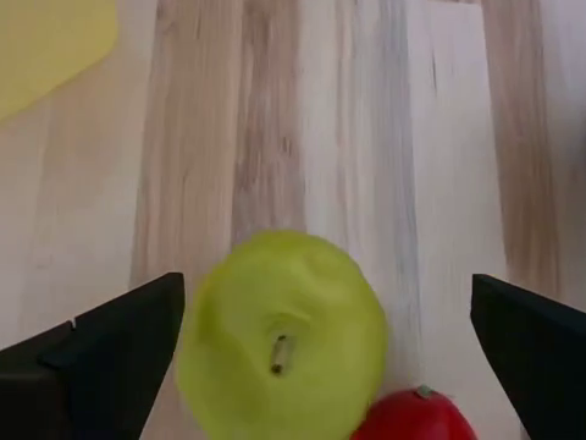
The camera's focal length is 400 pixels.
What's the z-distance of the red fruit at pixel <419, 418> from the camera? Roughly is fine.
14 centimetres.
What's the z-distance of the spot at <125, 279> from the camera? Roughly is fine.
17 centimetres.
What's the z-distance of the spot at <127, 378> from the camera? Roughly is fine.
8 centimetres.
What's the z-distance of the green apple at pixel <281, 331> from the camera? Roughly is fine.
11 centimetres.
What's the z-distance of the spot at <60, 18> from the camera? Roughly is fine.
16 centimetres.
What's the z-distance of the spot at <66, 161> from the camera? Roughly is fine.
18 centimetres.
